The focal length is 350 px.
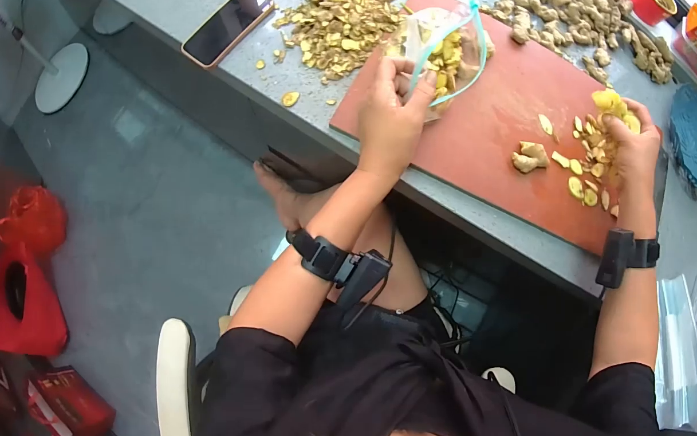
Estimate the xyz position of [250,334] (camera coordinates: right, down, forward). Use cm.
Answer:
(-10.1, 11.7, 33.1)

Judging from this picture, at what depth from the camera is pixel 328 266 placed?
13.60 inches

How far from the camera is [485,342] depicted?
41.84 inches

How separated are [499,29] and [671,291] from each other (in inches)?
21.08

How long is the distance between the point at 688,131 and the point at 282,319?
0.84 meters

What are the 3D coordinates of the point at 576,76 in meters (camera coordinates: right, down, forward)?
(0.371, -0.228, 0.454)

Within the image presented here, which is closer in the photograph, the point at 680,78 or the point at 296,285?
the point at 296,285

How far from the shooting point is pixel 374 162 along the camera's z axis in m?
0.34

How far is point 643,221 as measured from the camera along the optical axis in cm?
30.0

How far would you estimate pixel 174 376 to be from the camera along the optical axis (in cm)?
52.6

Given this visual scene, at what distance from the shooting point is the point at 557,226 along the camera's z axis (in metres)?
0.41

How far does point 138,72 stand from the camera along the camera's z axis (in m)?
1.16

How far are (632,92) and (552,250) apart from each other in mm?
405

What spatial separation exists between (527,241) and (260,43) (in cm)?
46.1

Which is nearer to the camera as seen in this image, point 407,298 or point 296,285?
point 296,285

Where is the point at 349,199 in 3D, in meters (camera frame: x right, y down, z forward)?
(0.002, -0.018, 0.344)

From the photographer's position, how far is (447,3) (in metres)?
0.46

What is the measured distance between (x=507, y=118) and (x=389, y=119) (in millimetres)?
216

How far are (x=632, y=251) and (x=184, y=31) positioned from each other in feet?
2.25

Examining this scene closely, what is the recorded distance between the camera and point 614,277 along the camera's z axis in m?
0.31
